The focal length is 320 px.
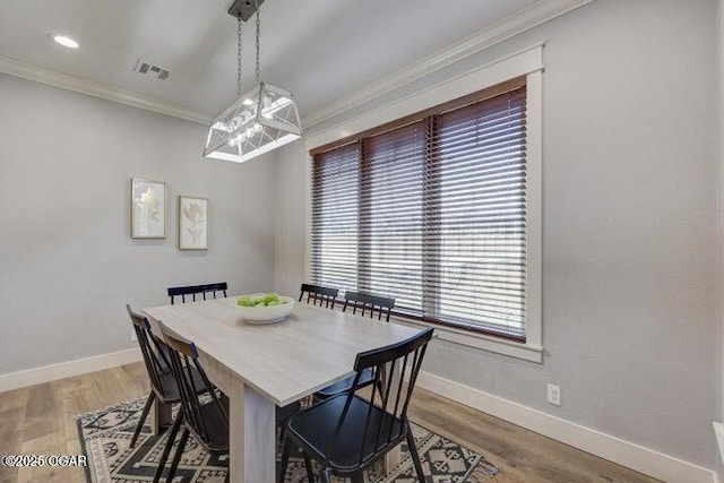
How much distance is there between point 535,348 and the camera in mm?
2051

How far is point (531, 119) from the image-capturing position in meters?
2.08

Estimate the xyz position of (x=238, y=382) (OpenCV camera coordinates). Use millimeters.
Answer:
(-467, 534, 1217)

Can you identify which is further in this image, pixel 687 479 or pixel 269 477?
pixel 687 479

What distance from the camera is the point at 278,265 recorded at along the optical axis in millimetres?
4336

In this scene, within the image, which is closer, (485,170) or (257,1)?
(257,1)

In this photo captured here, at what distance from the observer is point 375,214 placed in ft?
10.3

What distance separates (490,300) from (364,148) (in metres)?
1.88

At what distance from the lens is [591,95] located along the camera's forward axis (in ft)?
6.16

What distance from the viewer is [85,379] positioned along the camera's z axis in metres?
2.85

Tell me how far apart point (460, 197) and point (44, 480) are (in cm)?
296

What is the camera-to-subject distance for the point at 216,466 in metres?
1.74

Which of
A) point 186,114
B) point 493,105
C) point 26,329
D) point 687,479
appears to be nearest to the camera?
point 687,479

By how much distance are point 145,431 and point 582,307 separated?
2.79 meters

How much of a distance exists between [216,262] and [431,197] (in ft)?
8.73

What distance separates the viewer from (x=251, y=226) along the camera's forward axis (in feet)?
13.6

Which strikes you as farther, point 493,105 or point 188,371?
point 493,105

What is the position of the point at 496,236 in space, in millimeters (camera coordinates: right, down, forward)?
(946, -32, 2275)

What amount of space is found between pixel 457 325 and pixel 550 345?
0.65 meters

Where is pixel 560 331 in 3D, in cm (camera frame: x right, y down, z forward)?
(121, 55, 197)

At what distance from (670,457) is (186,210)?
14.0 ft

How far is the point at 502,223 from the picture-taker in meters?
2.24

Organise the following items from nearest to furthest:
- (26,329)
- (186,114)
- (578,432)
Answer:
(578,432)
(26,329)
(186,114)
